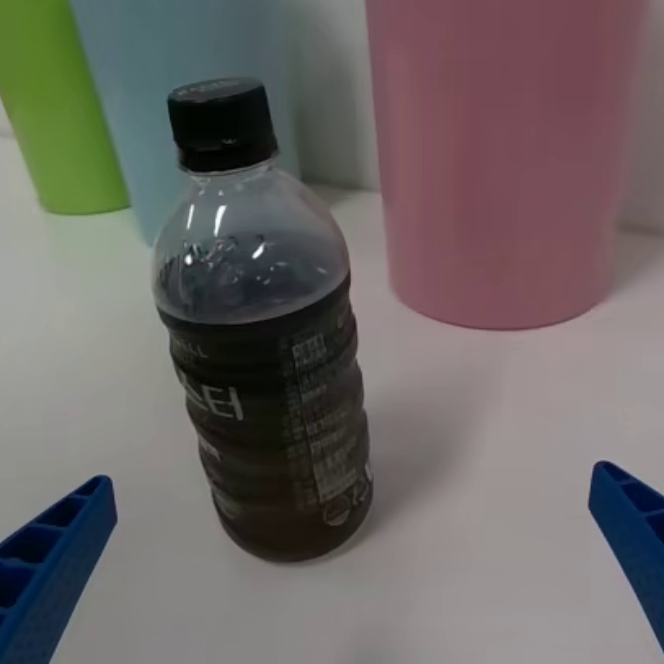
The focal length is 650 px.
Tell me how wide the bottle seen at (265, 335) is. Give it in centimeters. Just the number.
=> 6.2
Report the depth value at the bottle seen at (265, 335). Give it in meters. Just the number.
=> 0.200
